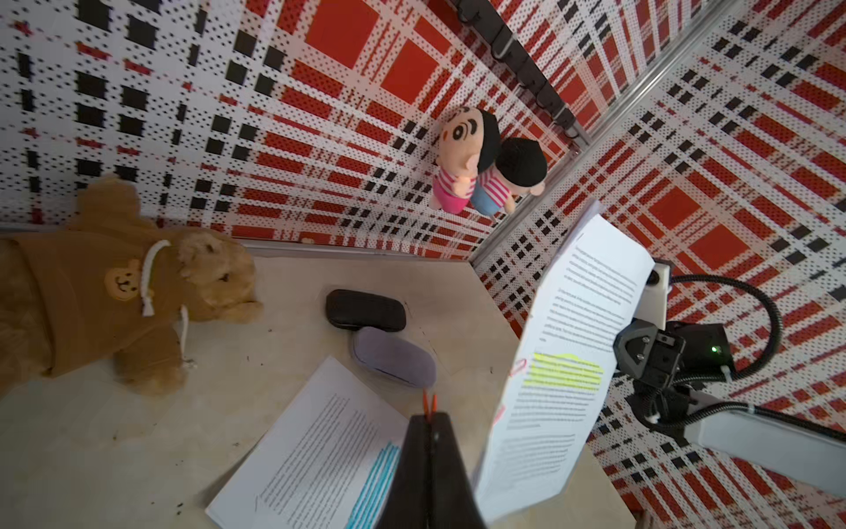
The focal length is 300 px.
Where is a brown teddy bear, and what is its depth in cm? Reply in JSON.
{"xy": [101, 283], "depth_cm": 26.9}
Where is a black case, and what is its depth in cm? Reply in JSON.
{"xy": [354, 309], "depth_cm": 50.3}
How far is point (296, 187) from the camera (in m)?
0.514
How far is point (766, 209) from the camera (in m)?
0.599
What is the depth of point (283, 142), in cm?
43.8
